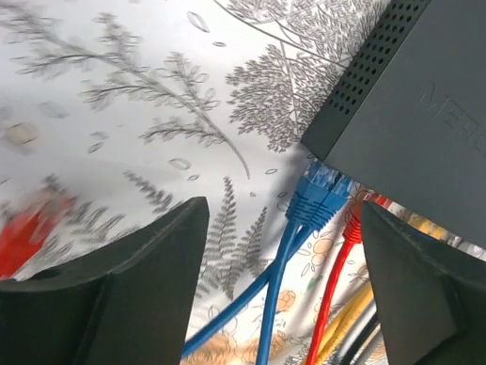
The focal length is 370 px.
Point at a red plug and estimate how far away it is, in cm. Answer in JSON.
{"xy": [26, 231], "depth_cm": 14.8}
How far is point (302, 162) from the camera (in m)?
0.185
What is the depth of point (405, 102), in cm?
16.1
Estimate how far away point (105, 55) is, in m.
0.133
